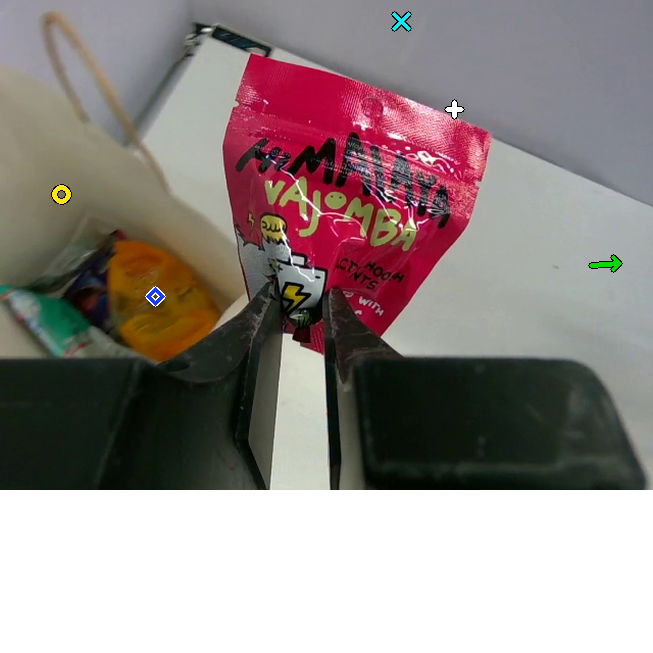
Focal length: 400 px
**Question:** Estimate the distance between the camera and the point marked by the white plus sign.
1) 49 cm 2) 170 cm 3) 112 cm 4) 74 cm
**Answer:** 4)

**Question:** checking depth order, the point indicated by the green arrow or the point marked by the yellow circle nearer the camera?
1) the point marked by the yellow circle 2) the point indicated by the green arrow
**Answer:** 1)

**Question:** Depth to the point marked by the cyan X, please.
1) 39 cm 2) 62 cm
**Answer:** 2)

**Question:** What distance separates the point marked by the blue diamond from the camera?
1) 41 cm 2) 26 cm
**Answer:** 1)

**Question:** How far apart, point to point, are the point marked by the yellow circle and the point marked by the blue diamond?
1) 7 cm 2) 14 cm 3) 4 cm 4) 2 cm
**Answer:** 2)

